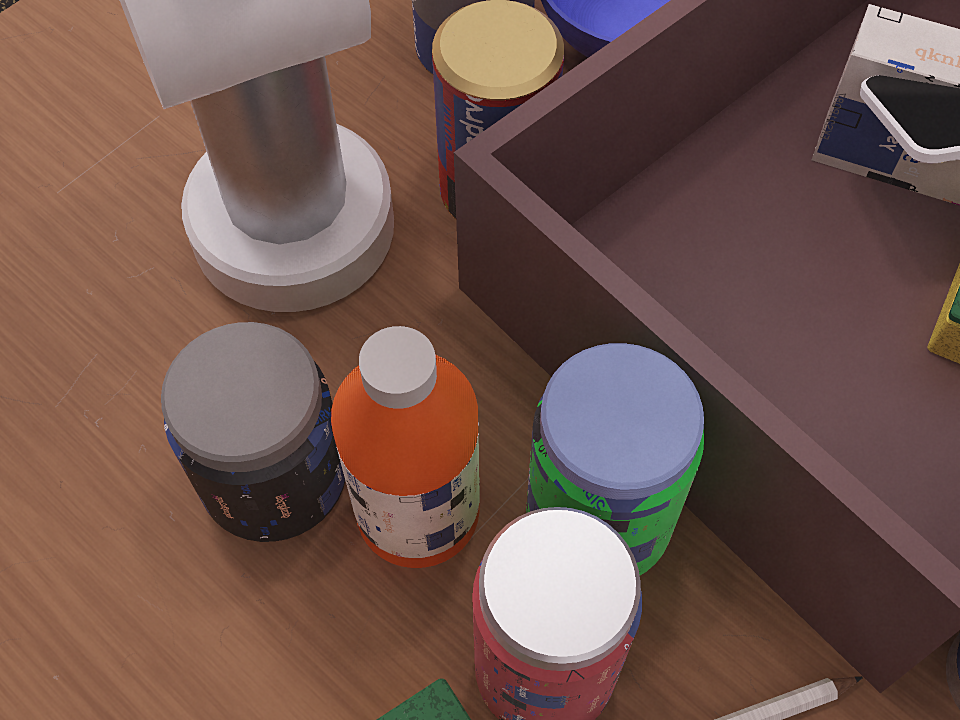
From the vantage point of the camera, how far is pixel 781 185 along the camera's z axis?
69.3 cm

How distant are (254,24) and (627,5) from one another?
343 millimetres

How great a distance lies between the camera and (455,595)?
57.9 centimetres

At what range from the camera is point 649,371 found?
0.500 m

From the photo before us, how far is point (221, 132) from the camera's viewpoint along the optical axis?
0.560 m

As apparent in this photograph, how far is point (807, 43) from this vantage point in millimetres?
742

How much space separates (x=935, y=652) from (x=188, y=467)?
0.360m

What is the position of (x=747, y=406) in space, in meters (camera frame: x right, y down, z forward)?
(0.111, 0.019, 0.494)

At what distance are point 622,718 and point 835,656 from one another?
107mm

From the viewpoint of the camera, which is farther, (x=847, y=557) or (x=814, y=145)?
(x=814, y=145)

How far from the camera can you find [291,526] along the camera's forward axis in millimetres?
576

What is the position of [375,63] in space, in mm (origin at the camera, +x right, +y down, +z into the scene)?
(-66, -186, 744)

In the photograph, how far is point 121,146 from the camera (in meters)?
0.713

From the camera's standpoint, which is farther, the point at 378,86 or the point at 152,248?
the point at 378,86

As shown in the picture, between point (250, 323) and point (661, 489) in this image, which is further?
point (250, 323)

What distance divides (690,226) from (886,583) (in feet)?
0.855

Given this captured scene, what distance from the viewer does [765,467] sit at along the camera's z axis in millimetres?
506
